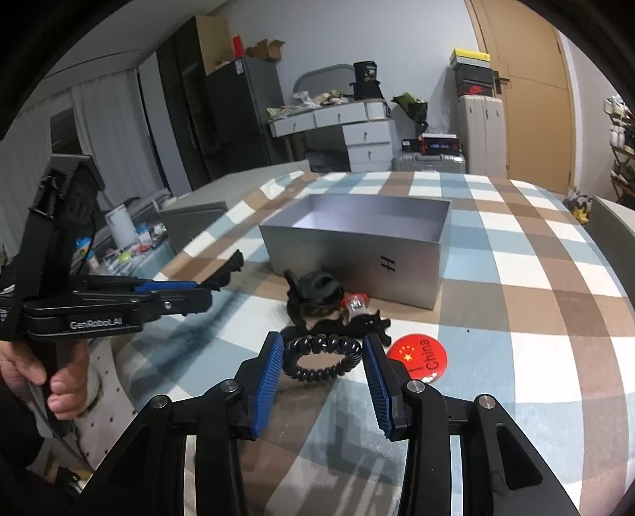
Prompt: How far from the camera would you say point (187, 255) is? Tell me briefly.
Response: Approximately 15.2in.

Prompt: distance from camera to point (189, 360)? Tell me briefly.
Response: About 7.6in from the camera.

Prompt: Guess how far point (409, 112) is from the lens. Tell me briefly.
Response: Close to 58.2in.

